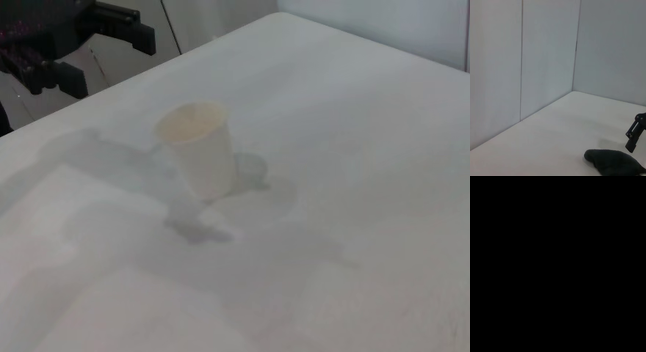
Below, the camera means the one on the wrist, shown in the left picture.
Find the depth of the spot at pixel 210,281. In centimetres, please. I'd say 37.8 cm.
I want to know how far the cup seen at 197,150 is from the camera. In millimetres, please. Roughly 414 mm from the viewpoint.
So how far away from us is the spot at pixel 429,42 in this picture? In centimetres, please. Depth: 56.9 cm.
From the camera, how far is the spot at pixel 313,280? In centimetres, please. Maybe 35.5 cm.
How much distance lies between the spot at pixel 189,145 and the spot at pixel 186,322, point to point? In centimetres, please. It's about 15.5 cm.
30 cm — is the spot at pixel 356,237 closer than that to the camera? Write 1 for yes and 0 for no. 0
